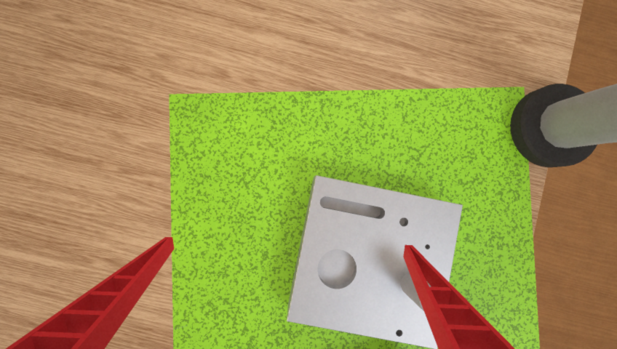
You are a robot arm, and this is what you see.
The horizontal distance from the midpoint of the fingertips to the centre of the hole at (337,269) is 0.07 metres.
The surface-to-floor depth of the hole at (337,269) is 0.01 metres.
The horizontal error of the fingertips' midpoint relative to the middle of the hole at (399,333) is 0.15 metres.
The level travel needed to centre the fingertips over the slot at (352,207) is 0.06 metres.
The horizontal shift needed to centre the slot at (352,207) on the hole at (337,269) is 0.06 metres.
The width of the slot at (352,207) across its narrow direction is 0.01 metres.
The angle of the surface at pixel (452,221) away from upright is 90°.
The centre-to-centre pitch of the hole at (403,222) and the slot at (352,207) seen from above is 0.05 metres.
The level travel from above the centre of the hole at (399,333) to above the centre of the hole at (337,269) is 0.09 metres.
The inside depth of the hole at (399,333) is 0.01 metres.
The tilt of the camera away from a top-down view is 3°.
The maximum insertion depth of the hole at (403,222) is 0.01 metres.
